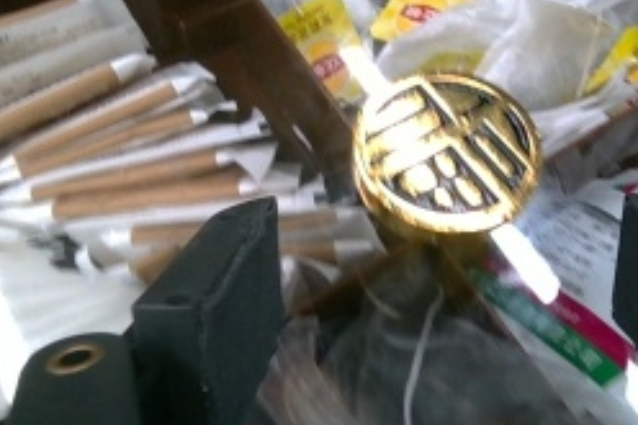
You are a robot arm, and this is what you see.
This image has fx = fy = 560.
Width-wise, the round brass knob comes in at 3.3 centimeters.
The distance between the lens and the round brass knob is 9.6 centimeters.
